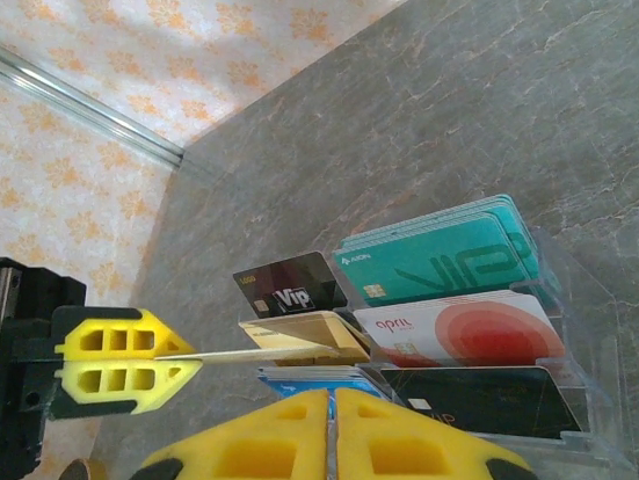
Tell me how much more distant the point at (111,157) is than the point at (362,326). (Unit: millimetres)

578mm

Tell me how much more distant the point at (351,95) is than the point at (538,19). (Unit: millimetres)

151mm

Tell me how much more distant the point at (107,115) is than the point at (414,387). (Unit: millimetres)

564mm

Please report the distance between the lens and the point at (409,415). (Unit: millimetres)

77mm

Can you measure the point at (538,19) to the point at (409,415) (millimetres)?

364mm

